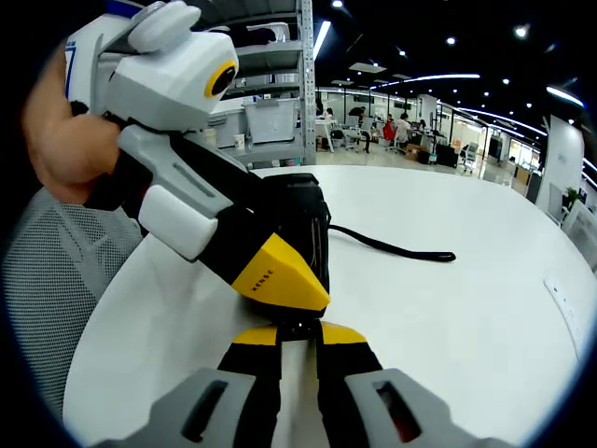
distance from camera to the spot at (284,252) in millimetres? -> 90 mm.
In terms of depth, which comes first from the camera: the spot at (373,110) or the spot at (365,215)? -> The spot at (365,215).
What is the Euclidean distance between the spot at (336,257) and the spot at (373,110) in millimetres? -> 6140 mm.
What's the extra depth of the spot at (280,66) beyond the spot at (462,301) in millimetres? -> 822 mm.
Identify whichever of the spot at (461,162) and the spot at (336,257) lies farther from the camera. -> The spot at (461,162).
What's the distance between the spot at (461,162) and the spot at (284,252) in millimetres? -> 5766 mm.
How far would I have to move to get from the spot at (462,301) to the spot at (365,215) in a straight line in millimetres? -> 166 mm.
